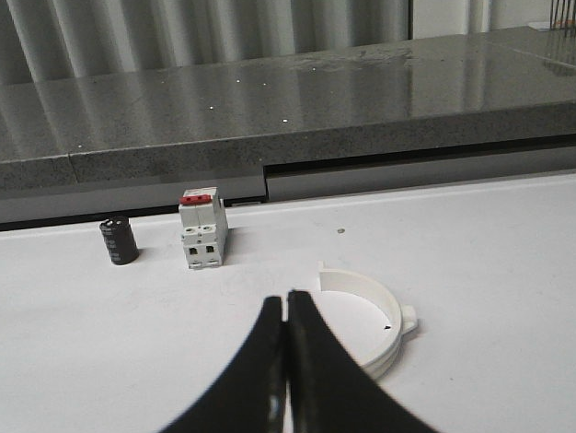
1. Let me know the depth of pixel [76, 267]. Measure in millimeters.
505 mm
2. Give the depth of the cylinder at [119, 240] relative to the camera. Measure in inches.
19.2 in
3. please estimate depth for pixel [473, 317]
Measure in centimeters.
37.4 cm
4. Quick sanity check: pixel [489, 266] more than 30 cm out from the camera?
yes
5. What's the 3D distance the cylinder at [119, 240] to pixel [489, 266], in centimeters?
37.5 cm
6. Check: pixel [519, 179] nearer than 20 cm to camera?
no
